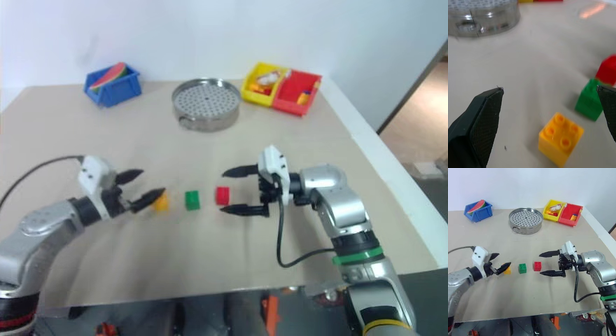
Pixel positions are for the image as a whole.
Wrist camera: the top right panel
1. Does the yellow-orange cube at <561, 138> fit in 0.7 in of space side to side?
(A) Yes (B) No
B
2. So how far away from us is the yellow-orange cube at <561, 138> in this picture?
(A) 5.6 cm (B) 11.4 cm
B
